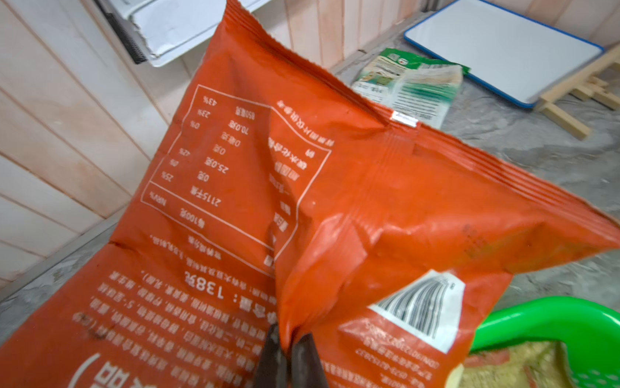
- Of the surface at (321, 4) and the surface at (37, 201), which lies nearer to the camera?
1. the surface at (37, 201)
2. the surface at (321, 4)
- 1
- Of the surface at (145, 51) and the surface at (369, 150), which lies nearer to the camera?
1. the surface at (145, 51)
2. the surface at (369, 150)
- 2
- Of the surface at (381, 114) and the surface at (291, 383), which lies nearer to the camera?
1. the surface at (291, 383)
2. the surface at (381, 114)
- 1
- Less than 3.9 cm between the lens and the surface at (137, 371)?
1. Yes
2. No
- 2
- what's the real distance the surface at (137, 371) to the surface at (381, 114)
1. 7 cm
2. 13 cm
- 2
